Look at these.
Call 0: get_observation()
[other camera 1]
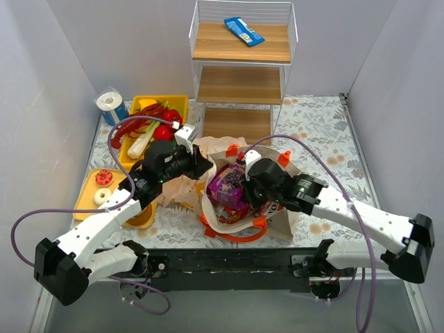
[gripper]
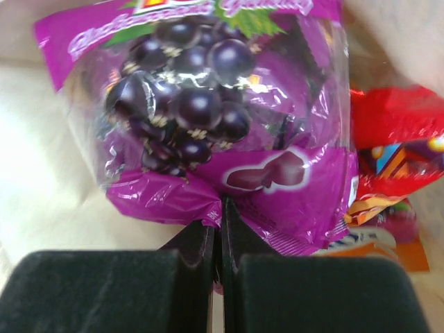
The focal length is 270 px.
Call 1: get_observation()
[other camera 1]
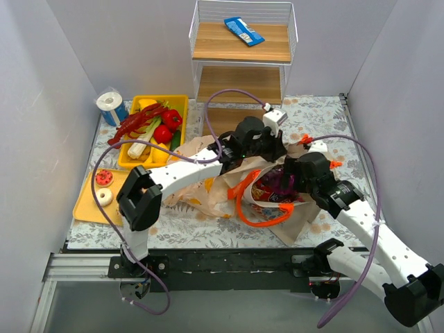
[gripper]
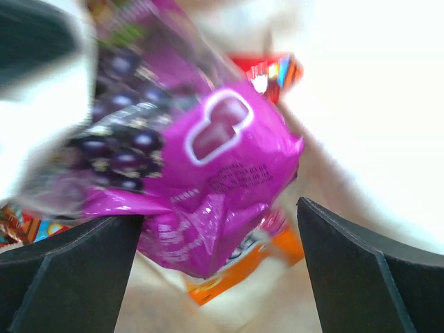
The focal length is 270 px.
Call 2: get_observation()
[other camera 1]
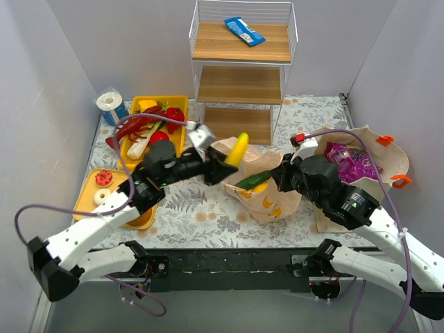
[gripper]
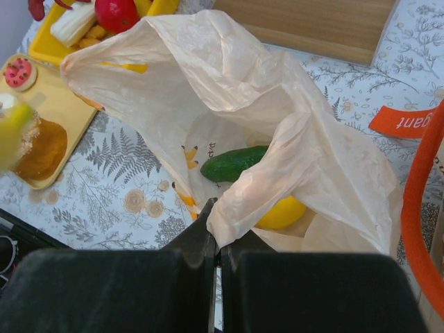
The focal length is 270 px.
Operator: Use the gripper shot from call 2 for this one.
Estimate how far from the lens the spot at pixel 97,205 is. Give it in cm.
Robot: Around 46.6 cm.
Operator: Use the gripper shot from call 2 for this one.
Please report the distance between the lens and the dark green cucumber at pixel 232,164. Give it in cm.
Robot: Around 33.6 cm.
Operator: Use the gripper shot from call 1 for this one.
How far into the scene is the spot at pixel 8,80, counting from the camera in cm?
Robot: Around 7.4 cm.
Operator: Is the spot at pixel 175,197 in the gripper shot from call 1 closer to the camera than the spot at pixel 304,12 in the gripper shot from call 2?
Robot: Yes.
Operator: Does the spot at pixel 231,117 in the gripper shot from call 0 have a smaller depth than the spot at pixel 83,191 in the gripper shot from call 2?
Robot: Yes.
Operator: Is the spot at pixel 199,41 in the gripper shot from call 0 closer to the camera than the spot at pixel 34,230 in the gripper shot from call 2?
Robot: Yes.
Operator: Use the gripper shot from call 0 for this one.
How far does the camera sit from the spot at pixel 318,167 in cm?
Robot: Around 10.6 cm.
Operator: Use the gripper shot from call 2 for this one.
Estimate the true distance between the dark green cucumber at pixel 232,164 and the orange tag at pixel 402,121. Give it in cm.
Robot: Around 23.1 cm.
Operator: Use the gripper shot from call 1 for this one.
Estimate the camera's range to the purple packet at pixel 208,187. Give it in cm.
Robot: Around 13.1 cm.
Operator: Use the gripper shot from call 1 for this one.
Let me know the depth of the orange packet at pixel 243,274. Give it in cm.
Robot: Around 27.9 cm.
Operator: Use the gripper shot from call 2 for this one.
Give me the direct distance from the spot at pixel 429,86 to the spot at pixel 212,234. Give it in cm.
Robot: Around 42.1 cm.
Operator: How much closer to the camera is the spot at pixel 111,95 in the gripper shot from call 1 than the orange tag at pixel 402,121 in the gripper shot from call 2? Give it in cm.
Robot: 24.5 cm.
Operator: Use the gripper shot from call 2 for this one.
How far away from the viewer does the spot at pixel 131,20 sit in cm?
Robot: Around 51.3 cm.
